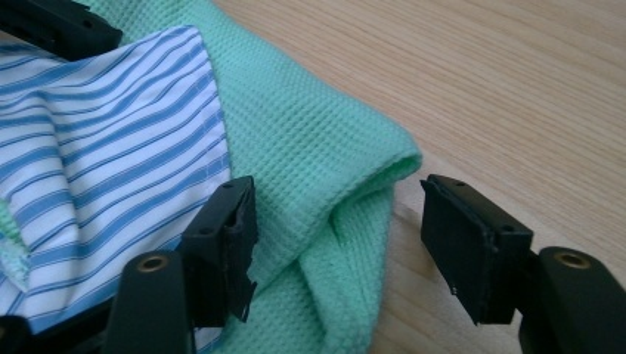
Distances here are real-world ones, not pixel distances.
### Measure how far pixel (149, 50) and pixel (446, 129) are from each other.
11.7cm

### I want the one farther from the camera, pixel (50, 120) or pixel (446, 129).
Pixel (446, 129)

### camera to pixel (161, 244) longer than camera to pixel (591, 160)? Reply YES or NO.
NO

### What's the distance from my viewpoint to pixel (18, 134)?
9.3cm

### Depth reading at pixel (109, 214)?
9.0cm

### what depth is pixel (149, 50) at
11.9cm

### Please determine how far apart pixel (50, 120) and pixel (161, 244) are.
5.7cm

